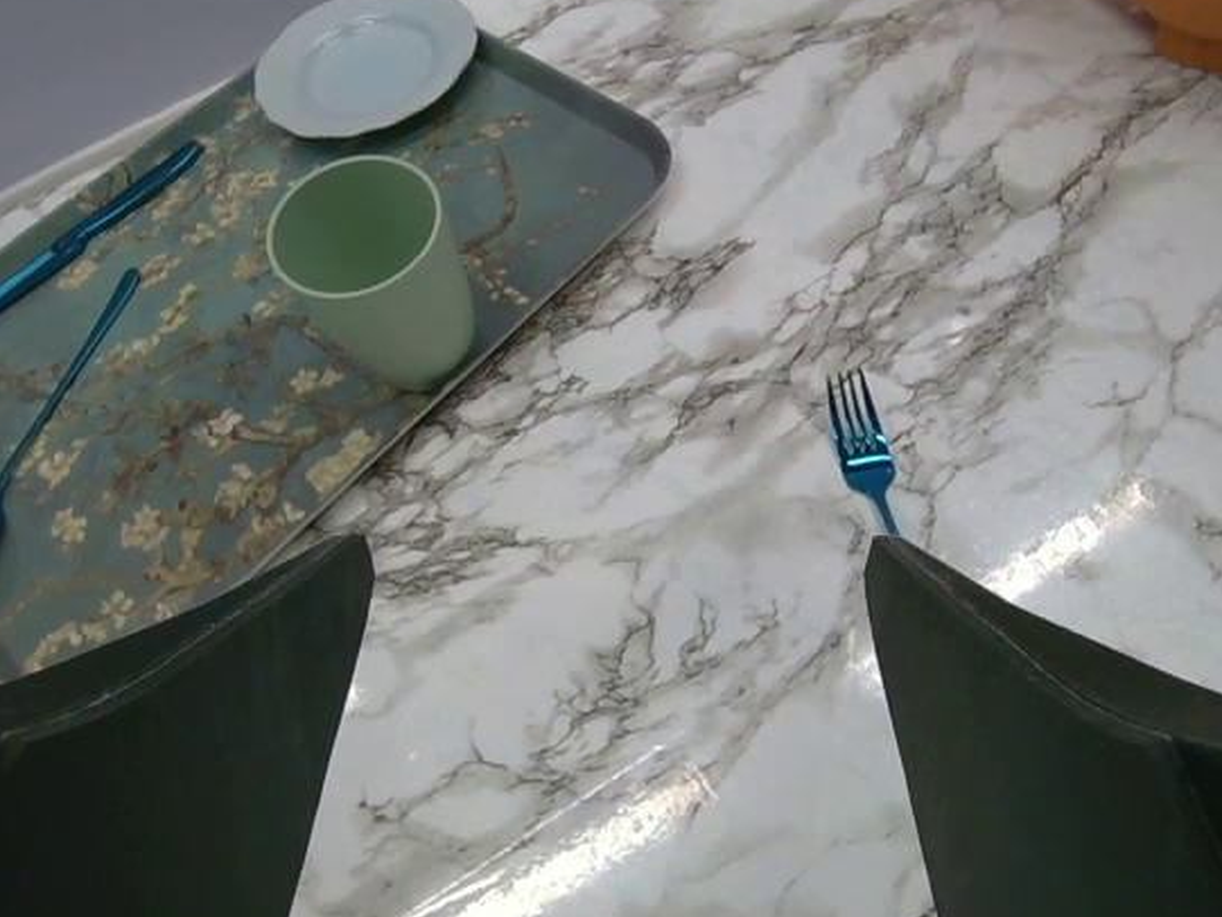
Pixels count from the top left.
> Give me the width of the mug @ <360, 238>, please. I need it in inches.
3.0 inches
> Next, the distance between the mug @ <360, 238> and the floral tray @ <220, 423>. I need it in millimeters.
137 millimeters
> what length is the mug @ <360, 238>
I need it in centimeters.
11.0 centimeters
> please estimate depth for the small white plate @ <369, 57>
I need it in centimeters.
58.9 centimeters
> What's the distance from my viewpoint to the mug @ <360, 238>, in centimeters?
42.2 centimeters
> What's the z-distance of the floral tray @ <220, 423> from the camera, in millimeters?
473 millimeters
